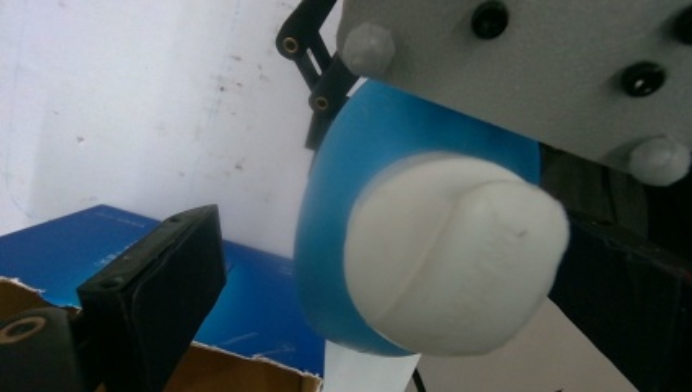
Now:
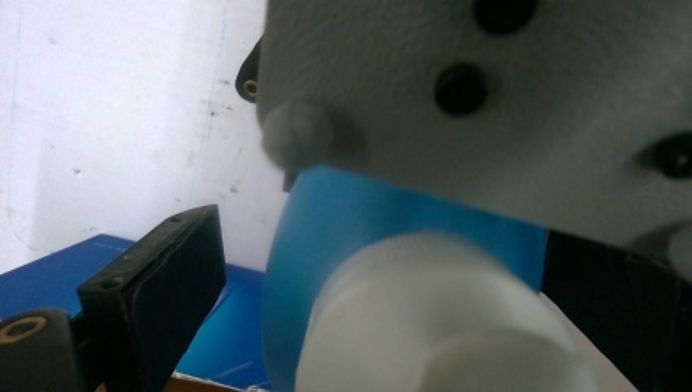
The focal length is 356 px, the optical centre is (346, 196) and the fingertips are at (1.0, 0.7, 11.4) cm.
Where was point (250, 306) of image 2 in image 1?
[253, 282]
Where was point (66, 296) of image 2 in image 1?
[62, 263]
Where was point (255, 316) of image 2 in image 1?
[258, 291]
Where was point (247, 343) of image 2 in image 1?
[250, 315]
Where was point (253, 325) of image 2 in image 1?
[257, 300]
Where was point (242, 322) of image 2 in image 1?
[246, 296]
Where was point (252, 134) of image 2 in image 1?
[261, 112]
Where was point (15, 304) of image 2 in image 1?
[10, 268]
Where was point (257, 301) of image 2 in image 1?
[260, 278]
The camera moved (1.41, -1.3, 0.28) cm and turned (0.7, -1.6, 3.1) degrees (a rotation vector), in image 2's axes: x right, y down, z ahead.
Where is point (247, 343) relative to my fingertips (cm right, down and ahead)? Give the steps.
In image 1: (250, 315)
Lens distortion: small
With the camera's turn undone = (250, 315) rotated by (-0.7, 1.6, -3.1) degrees = (267, 324)
Disparity in x = 267 - 247 = 20 px
Pixels from centre = 267 - 346 = -79 px
Depth = (focal length · move right - pixels from centre · move ahead) / disparity = (356 · 1.41 - (-79) · 0.28) / 20 = (501.96 - (-22.12)) / 20 = 524.08 / 20 = 26.2 cm
Right of the camera = (x - centre x) · depth / focal length = (247 - 346) · 26.2 / 356 = -7.3 cm
Down from the camera = (y - centre y) · depth / focal length = (343 - 196) · 26.2 / 356 = 10.8 cm
Offset = (right, down, depth) - fingertips = (-7.3, 10.8, 26.2) - (1.0, 0.7, 11.4) = (-8.3, 10.1, 14.8) cm
Between the fingers? no
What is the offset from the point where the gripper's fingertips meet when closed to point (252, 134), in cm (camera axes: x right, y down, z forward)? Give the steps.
In image 1: (261, 112)
Lens distortion: small, but the shift is too small to rely on once the turn is undone
Depth ≈ 34.5 cm
Right of the camera = (x - centre x) · depth / focal length = (252 - 346) · 34.5 / 356 = -9.1 cm
Down from the camera = (y - centre y) · depth / focal length = (134 - 196) · 34.5 / 356 = -6.0 cm
Offset = (right, down, depth) - fingertips = (-9.1, -6.0, 34.5) - (1.0, 0.7, 11.4) = (-10.1, -6.7, 23.1) cm
Between the fingers? no
